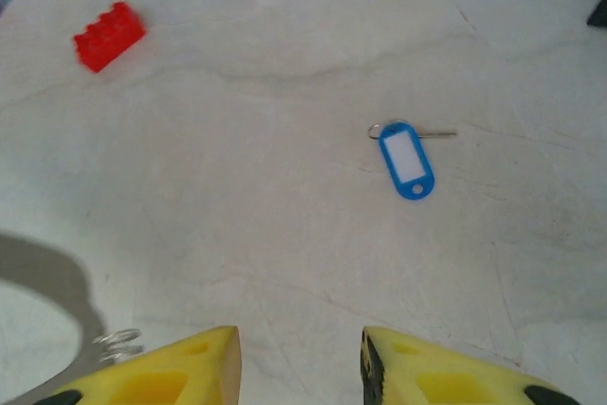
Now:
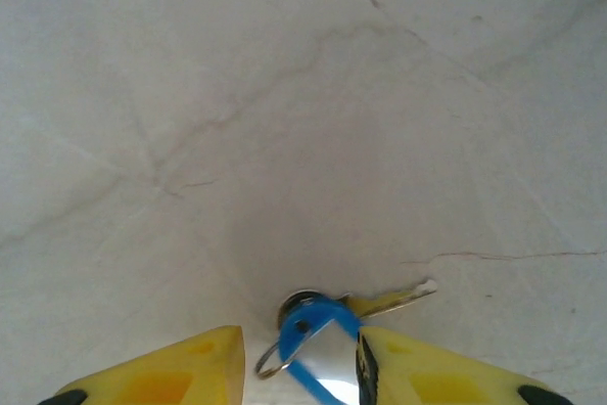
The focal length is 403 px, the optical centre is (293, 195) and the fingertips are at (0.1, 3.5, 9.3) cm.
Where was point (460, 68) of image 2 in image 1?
[504, 57]
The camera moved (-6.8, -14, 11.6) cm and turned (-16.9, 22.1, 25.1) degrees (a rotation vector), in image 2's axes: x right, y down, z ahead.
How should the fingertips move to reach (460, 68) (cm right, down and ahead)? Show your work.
In image 1: (504, 57)
Lens distortion: small
Corrected for the turn = (504, 57) rotated by (16.9, -22.1, -25.1) degrees = (247, -125)
Parallax in x = 247 - 460 = -213 px
Pixels from centre = 247 - 293 = -46 px
Depth = (focal length × move right - pixels from centre × move ahead) / parallax = (403 × (-6.8) - (-46) × 11.6) / (-213) = (-2740.4 - (-533.6)) / (-213) = -2206.8 / (-213) = 10.4 cm
Right of the camera = (x - centre x) × depth / focal length = (460 - 293) × 10.4 / 403 = 4.3 cm
Down from the camera = (y - centre y) × depth / focal length = (68 - 195) × 10.4 / 403 = -3.3 cm
Offset = (right, down, depth) - fingertips = (4.3, -3.3, 10.4) - (0.1, 3.5, 9.3) = (4.2, -6.8, 1.1) cm
Between the fingers? no
